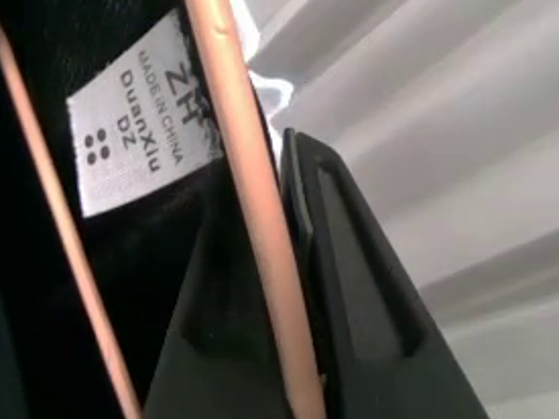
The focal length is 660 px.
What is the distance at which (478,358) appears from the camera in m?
1.07

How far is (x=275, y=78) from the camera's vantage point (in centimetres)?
141.4

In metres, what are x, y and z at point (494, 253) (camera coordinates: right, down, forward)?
(0.318, 0.064, 1.018)

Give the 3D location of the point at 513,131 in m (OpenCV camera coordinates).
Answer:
(0.333, -0.114, 0.972)

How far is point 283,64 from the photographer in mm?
1383

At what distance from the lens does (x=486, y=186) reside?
40.04 inches

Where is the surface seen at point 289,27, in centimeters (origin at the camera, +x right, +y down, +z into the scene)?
(1.8, -36.7, 131.6)

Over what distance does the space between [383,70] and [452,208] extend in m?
0.27

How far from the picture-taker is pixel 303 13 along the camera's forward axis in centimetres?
127.9

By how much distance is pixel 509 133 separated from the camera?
0.98 meters

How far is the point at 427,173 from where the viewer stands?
3.612 feet

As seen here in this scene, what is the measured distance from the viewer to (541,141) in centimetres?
94.1

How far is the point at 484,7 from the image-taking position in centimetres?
98.5
